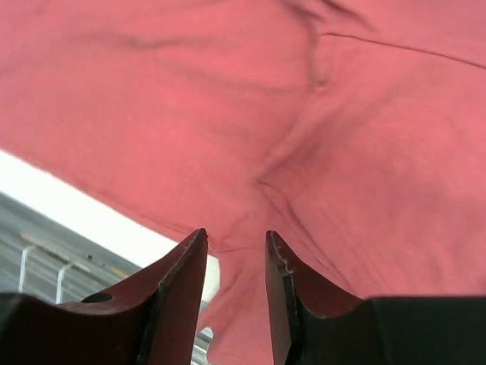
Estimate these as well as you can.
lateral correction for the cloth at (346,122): Right.
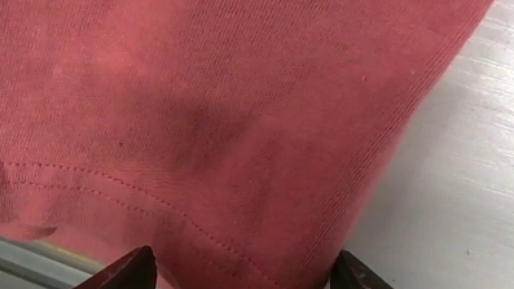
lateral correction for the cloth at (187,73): Left.
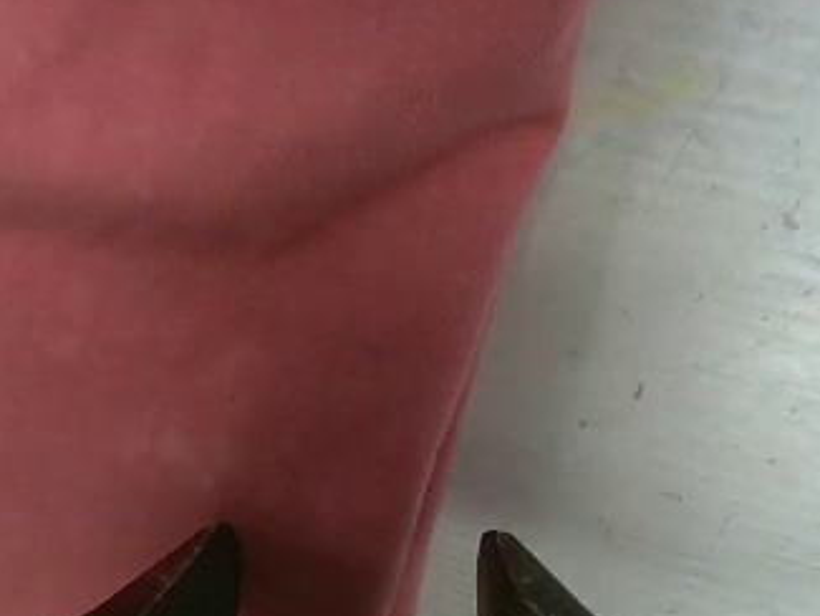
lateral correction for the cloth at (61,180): Left.
